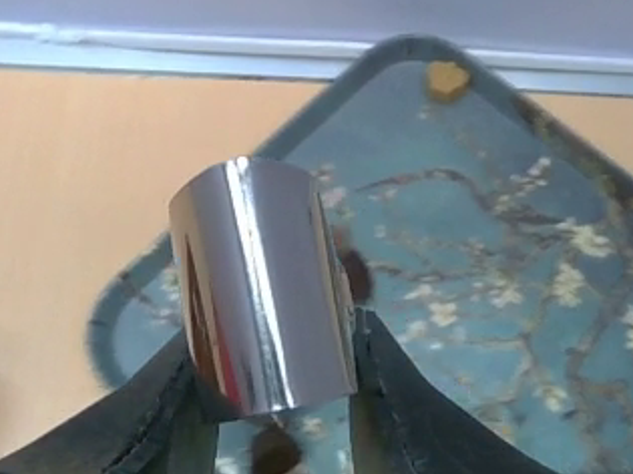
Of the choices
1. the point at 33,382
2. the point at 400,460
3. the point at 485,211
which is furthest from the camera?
the point at 485,211

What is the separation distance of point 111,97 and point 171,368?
1.464 ft

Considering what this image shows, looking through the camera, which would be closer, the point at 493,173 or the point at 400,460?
the point at 400,460

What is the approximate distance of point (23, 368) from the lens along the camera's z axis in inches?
18.04

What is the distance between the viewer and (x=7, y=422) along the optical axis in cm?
44.7

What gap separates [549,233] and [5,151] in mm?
349

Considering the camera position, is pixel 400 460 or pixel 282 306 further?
pixel 282 306

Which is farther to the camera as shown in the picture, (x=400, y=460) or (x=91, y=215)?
(x=91, y=215)

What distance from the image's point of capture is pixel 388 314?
46.2 centimetres

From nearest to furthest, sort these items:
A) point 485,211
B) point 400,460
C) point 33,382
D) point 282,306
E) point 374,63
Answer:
point 400,460, point 282,306, point 33,382, point 485,211, point 374,63

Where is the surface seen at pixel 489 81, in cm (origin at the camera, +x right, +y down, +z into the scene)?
(11.1, -10.0, 51.0)

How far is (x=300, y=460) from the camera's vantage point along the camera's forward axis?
429mm

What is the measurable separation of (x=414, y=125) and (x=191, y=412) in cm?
42.4

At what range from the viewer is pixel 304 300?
0.120 meters

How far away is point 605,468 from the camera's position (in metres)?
0.428

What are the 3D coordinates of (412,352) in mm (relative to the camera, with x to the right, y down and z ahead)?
(55, 66, 453)

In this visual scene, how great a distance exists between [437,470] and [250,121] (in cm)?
45.8

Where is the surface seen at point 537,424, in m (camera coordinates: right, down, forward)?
(0.122, 0.103, 0.437)

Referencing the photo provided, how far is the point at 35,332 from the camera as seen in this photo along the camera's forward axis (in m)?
0.467

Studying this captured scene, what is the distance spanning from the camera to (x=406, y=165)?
50.0 centimetres

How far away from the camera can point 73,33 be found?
556mm

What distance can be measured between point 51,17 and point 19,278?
191mm

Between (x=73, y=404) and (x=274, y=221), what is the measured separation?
368 millimetres
